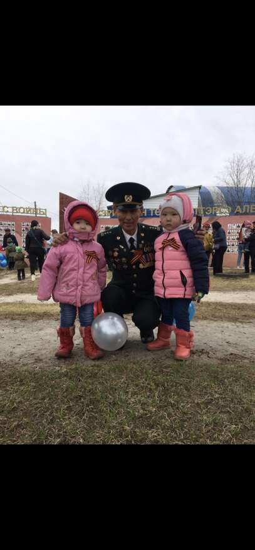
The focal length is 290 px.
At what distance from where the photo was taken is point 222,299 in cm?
577

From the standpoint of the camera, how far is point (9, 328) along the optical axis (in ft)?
11.7

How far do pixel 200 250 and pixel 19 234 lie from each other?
59.9ft

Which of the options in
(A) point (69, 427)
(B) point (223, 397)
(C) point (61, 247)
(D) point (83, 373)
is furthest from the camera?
(C) point (61, 247)

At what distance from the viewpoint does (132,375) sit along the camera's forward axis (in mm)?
2135

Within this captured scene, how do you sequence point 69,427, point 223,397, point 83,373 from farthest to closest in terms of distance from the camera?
point 83,373, point 223,397, point 69,427

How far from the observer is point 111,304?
283 cm

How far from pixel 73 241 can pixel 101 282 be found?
0.49 metres

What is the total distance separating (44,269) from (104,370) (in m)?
1.00

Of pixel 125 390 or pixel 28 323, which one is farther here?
pixel 28 323

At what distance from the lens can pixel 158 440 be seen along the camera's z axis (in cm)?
142

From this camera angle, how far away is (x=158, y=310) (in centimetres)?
280

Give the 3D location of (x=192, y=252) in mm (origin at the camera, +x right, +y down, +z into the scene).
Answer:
(548, -187, 2477)

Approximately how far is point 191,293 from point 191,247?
40cm

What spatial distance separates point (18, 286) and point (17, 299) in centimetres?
187

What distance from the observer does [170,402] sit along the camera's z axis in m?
1.77

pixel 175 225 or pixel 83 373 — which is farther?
pixel 175 225

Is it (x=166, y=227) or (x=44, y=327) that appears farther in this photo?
(x=44, y=327)

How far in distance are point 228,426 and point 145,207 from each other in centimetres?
1692

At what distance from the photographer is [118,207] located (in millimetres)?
2783

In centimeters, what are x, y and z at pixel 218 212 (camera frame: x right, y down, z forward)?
(510, -350, 1655)

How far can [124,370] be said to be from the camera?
2.22 metres

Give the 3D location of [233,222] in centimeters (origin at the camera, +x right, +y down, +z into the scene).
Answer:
(534, -267, 1486)
